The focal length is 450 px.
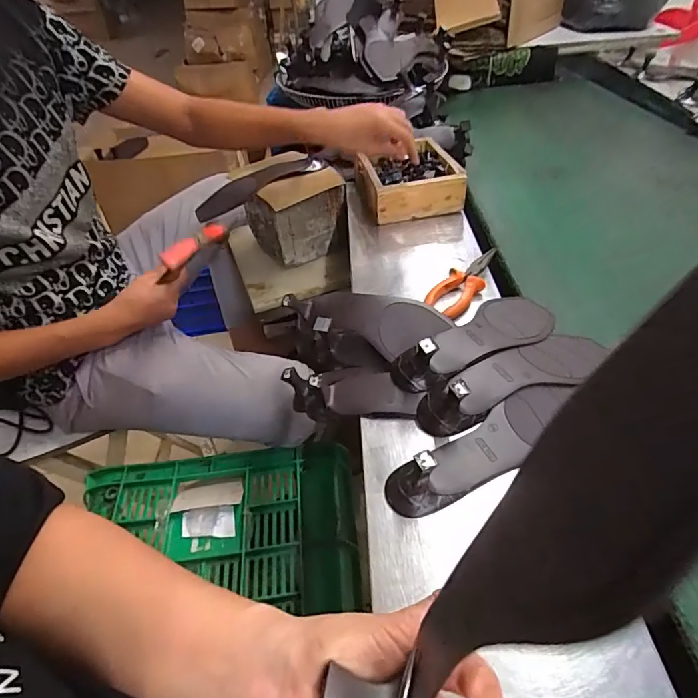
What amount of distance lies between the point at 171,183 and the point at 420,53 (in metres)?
0.82

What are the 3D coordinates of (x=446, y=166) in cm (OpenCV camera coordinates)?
(16.2, -30.2, 75.1)

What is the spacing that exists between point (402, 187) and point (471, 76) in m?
0.96

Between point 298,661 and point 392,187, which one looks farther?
point 392,187

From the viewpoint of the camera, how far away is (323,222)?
85.7 cm

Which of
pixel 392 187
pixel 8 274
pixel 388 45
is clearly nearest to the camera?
pixel 8 274

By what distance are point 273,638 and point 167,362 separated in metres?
0.50

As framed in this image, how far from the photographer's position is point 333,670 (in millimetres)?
212

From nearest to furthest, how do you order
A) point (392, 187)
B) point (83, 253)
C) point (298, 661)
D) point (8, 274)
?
1. point (298, 661)
2. point (8, 274)
3. point (83, 253)
4. point (392, 187)

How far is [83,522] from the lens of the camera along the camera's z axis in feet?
1.00

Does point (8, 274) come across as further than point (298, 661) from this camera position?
Yes

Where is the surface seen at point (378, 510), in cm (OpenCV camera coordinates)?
(2.7, 14.5, 40.7)

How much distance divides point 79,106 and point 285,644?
77.1 cm

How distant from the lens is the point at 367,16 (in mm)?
1053

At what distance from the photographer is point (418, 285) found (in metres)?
0.64

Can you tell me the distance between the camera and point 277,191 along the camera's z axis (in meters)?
0.79

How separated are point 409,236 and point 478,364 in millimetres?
304

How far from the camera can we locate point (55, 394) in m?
0.69

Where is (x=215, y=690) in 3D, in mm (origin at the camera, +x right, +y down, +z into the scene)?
(-68, 173, 229)

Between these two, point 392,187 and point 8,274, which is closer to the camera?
point 8,274

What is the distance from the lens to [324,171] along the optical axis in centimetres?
82.5

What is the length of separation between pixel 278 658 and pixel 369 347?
1.134 ft

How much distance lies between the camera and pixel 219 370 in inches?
25.62
